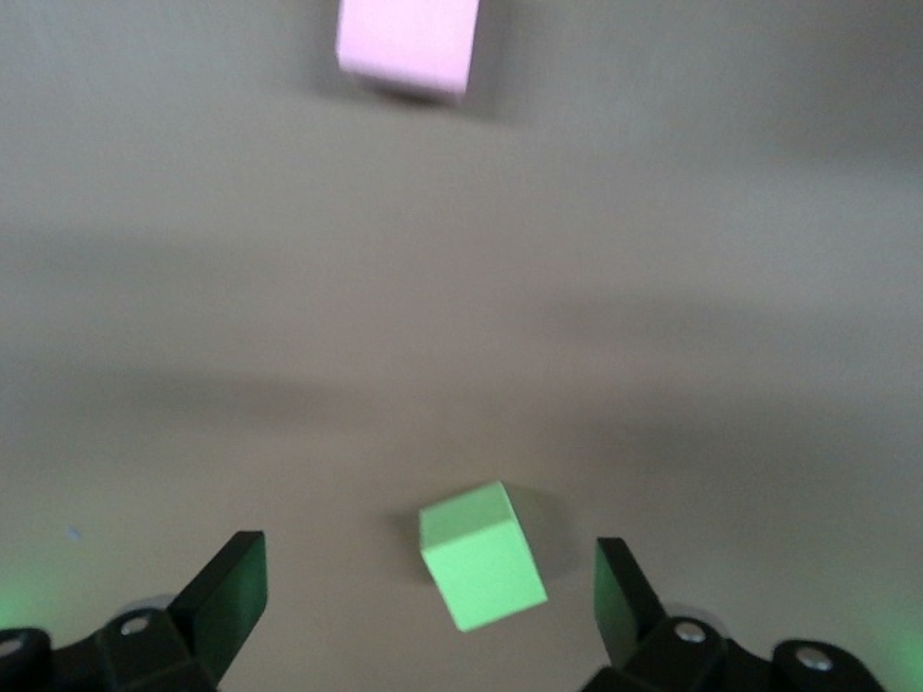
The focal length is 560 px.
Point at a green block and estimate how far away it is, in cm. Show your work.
Position in the image: (476, 551)
Edge pixels: (455, 498), (501, 618)
Size in pixels = √((501 − 455)² + (618 − 498)²) = 129 px
True size ≈ 7.9 cm
Distance from the camera = focal length × true size ÷ size in pixels = 560 × 7.9 ÷ 129 = 34.3 cm
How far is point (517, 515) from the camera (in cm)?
39.8
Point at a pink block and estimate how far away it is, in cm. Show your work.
Position in the image: (408, 43)
Edge pixels: (337, 37), (472, 49)
Size in pixels = √((472 − 337)² + (49 − 37)²) = 136 px
True size ≈ 5.9 cm
Distance from the camera = focal length × true size ÷ size in pixels = 560 × 5.9 ÷ 136 = 24.3 cm
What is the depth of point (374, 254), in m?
0.33
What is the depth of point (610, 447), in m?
0.39
